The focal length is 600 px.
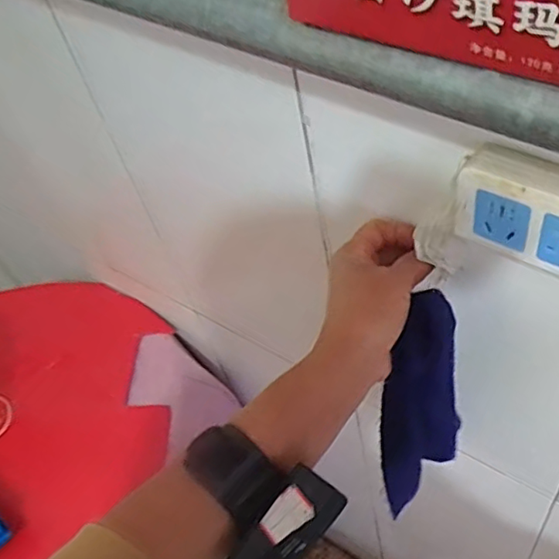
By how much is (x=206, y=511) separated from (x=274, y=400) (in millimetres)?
73

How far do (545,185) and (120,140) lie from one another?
53.8cm

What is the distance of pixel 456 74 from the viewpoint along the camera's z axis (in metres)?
0.27

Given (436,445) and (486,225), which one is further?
(436,445)

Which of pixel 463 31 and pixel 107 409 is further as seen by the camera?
pixel 107 409

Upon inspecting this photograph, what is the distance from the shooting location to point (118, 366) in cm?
86.5

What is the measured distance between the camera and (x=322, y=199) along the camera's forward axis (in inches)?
18.72

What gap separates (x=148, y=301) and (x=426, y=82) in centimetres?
70.8

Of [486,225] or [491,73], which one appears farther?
[486,225]

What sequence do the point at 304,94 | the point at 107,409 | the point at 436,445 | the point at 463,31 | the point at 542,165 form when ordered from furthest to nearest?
1. the point at 107,409
2. the point at 436,445
3. the point at 304,94
4. the point at 542,165
5. the point at 463,31

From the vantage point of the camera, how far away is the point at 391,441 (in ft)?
1.51

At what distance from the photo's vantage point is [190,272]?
878 mm

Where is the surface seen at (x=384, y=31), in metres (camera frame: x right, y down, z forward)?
(0.048, -0.107, 0.273)

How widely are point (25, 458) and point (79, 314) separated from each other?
0.22 metres

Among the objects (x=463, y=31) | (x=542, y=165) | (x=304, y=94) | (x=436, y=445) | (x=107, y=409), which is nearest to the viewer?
(x=463, y=31)

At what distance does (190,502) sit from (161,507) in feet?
0.05

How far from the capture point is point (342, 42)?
0.973ft

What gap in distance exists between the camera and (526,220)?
0.32 metres

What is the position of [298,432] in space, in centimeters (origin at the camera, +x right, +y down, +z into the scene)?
(1.3, 9.3, 35.7)

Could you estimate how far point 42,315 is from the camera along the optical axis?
0.94m

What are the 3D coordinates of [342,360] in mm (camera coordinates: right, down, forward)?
(40, 51, 366)

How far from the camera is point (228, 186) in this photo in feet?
2.81

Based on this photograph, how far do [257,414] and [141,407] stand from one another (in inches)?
19.10
